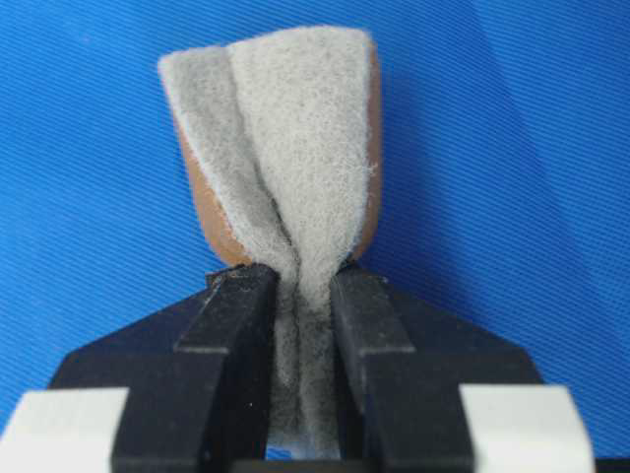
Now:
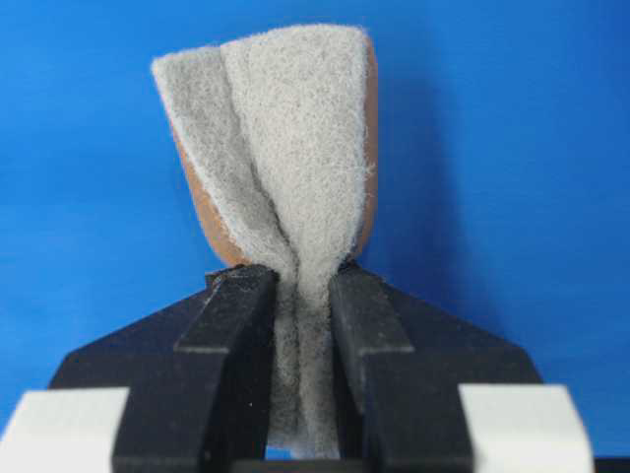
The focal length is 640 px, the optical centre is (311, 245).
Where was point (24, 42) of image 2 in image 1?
out of view
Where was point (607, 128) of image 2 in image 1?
[486, 140]
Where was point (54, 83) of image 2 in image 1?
out of view
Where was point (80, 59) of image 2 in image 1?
out of view
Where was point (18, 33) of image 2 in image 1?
out of view
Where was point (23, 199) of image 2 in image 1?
out of view
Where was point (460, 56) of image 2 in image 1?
hidden
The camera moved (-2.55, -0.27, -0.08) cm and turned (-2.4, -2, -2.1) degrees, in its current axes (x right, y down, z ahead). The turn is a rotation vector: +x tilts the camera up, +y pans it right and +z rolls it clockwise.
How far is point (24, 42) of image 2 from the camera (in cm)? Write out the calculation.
In image 1: out of view, so can't triangulate
Depth by eye ≈ 17.9 cm
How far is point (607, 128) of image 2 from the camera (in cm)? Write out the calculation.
In image 1: (486, 140)
Lens distortion: small
Without the rotation = (486, 140) rotated by (2.4, 2, 2.1) degrees = (516, 118)
Disparity in x = 516 - 607 = -91 px
Pixels from centre = 516 - 311 = 205 px
Depth = (focal length · move right - pixels from centre · move ahead) / disparity = (640 · (-2.55) - 205 · (-0.08)) / (-91) = (-1632 - (-16.4)) / (-91) = -1615.6 / (-91) = 17.8 cm
